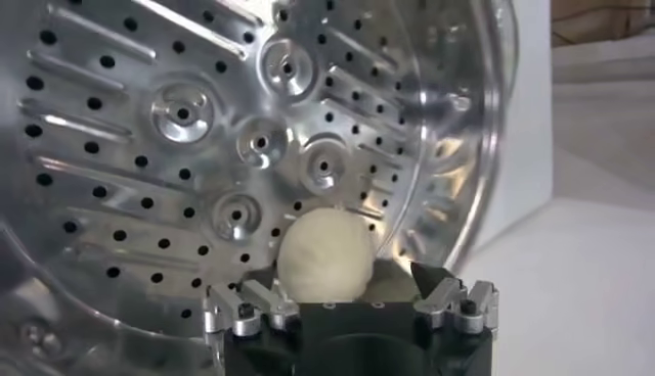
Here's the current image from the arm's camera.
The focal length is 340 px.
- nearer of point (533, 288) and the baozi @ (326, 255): the baozi @ (326, 255)
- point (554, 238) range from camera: 23.4 inches
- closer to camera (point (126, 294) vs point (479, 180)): point (126, 294)
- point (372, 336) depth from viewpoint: 5.5 inches
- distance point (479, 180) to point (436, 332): 5.2 inches
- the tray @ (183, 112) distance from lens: 7.8 inches
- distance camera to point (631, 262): 20.0 inches
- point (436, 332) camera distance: 5.8 inches
